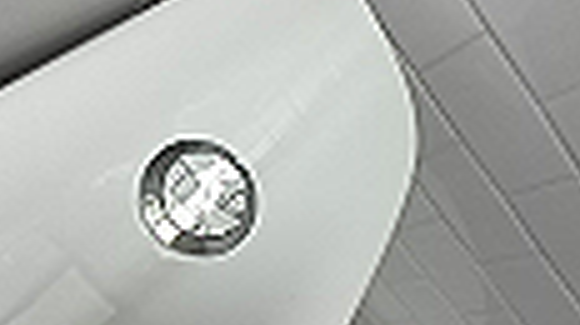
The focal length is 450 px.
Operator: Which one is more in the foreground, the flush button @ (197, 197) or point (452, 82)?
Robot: flush button @ (197, 197)
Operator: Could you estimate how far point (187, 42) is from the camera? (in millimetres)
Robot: 244
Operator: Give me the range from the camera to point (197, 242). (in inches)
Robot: 8
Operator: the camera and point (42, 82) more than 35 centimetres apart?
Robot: no
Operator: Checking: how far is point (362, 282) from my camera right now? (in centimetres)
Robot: 26
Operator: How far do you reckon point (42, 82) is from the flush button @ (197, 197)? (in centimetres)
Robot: 8
